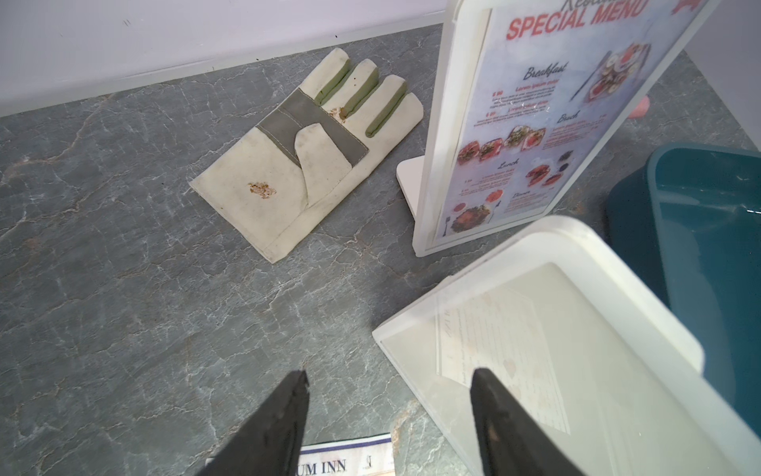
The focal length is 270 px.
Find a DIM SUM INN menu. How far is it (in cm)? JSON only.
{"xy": [569, 55], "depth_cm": 14.9}
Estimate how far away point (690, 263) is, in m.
0.324
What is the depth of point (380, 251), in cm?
29.5
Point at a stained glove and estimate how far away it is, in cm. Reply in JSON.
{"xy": [276, 184], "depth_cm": 30.1}
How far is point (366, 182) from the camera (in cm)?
31.5
